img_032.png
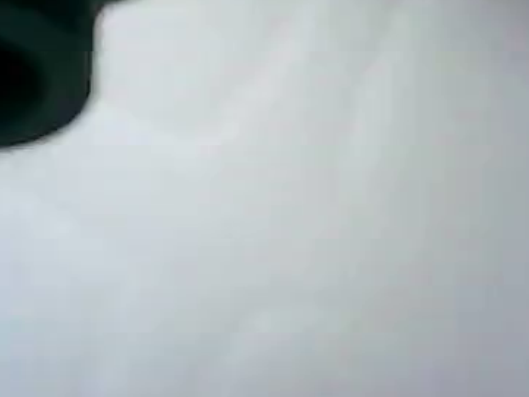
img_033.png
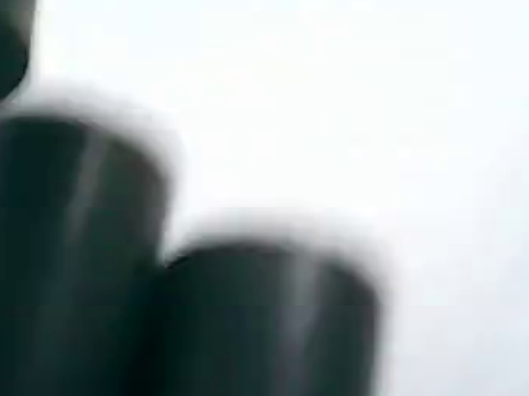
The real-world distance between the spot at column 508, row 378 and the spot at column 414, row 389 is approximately 2.7 centimetres.
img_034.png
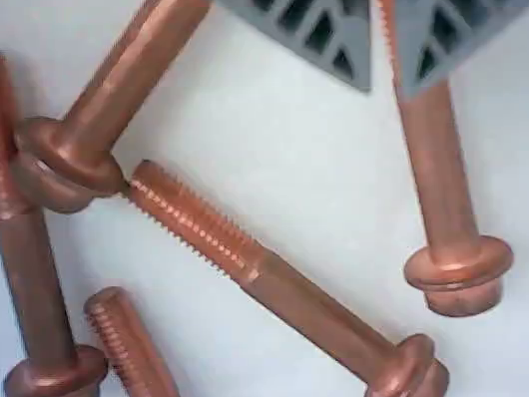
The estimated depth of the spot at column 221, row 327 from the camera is 15.4 centimetres.
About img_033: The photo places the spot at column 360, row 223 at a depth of 18.3 centimetres.
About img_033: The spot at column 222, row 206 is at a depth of 17.7 centimetres.
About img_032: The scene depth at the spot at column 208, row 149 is 24.8 centimetres.
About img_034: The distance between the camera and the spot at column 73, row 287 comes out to 15.1 centimetres.
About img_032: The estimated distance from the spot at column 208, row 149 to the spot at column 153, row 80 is 3.3 centimetres.
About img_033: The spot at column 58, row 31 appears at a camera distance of 15.0 centimetres.
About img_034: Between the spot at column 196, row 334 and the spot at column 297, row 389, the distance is 3.8 centimetres.
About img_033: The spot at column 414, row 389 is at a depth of 21.2 centimetres.
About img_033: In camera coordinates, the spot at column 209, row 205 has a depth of 17.7 centimetres.
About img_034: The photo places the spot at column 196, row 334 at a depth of 15.4 centimetres.
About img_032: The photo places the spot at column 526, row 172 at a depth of 26.1 centimetres.
